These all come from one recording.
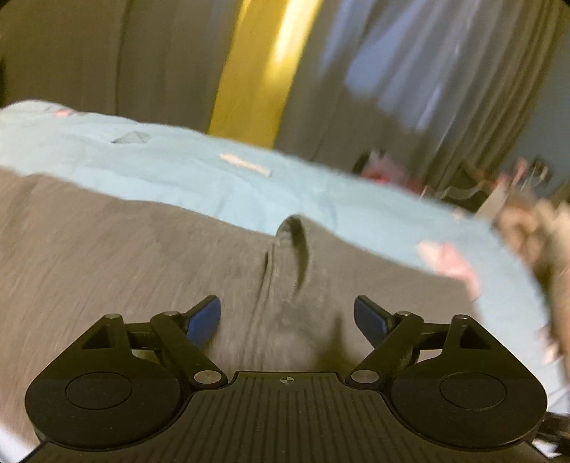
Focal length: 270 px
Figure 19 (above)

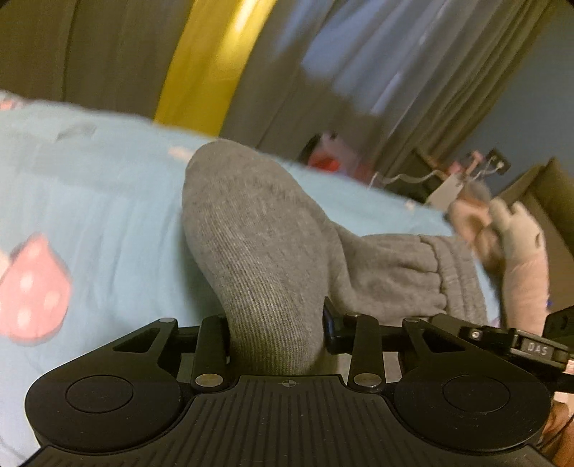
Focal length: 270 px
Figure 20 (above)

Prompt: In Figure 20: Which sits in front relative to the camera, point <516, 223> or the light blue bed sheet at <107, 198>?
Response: The light blue bed sheet at <107, 198>.

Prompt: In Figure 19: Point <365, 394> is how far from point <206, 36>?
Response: 1048 mm.

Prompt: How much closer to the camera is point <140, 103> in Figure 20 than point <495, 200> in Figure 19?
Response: 118 mm.

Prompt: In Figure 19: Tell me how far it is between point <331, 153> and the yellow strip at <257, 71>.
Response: 490 mm.

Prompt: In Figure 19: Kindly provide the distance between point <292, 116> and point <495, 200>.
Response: 959 mm.

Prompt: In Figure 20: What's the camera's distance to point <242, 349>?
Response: 96 mm.

